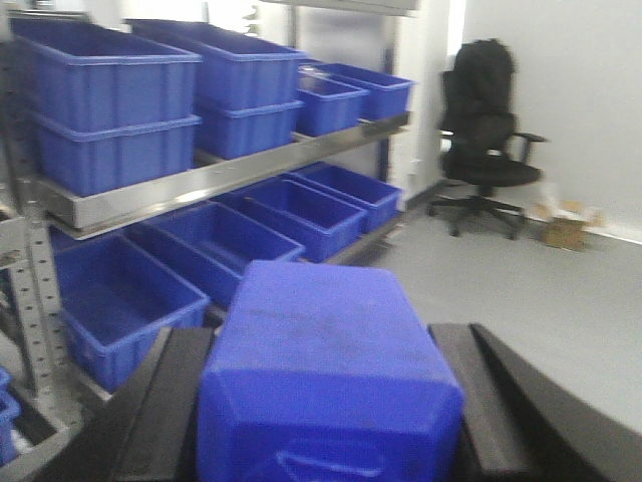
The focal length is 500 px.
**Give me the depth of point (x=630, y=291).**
2.494 m or so.

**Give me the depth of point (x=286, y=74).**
1.648 m or so.

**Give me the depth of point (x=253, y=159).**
1.660 m or so.

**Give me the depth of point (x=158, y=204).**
1.358 m or so.

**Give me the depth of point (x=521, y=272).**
2.672 m or so.

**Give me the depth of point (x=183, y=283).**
1.263 m or so.

